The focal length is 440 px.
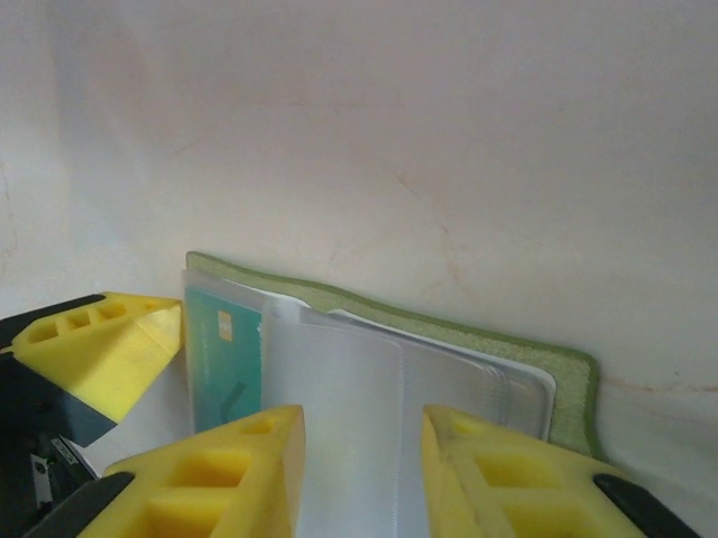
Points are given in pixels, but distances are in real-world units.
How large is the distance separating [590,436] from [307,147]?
10.8cm

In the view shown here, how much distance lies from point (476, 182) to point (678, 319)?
4.9 centimetres

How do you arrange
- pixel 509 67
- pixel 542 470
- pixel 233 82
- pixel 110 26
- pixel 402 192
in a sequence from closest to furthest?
pixel 542 470 → pixel 509 67 → pixel 402 192 → pixel 233 82 → pixel 110 26

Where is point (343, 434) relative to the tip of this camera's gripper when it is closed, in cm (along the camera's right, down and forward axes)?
(-0.6, 2.0, 4.7)

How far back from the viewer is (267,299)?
153 mm

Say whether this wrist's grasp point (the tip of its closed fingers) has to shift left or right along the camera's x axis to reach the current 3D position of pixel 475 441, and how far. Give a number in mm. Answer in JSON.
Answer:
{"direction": "right", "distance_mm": 19}

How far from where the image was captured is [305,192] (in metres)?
0.140

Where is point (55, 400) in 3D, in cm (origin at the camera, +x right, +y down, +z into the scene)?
(-11.8, 5.2, 17.1)

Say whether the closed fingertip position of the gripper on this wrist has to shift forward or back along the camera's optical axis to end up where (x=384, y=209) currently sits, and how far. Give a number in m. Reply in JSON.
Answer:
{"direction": "forward", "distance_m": 0.028}

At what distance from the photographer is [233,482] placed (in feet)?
0.243

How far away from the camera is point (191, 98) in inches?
6.68

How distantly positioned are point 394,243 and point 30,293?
14.49 inches

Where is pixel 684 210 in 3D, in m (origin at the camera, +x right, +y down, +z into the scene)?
(0.060, -0.011, 0.080)

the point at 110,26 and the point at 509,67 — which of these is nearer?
the point at 509,67

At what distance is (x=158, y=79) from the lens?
0.181 metres

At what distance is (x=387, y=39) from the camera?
112mm

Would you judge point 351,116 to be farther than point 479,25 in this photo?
Yes

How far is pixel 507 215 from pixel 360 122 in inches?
1.92

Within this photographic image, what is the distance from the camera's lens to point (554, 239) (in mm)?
95

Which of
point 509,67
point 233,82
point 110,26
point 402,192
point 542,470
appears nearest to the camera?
point 542,470

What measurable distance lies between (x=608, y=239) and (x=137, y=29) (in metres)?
0.198

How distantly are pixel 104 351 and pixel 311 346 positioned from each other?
0.091 m

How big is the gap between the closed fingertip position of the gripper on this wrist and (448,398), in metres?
0.031

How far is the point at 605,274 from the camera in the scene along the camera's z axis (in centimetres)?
9.0

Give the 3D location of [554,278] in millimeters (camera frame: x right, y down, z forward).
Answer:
(44, 2, 97)

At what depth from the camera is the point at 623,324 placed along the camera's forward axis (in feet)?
0.294

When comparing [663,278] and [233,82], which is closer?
[663,278]
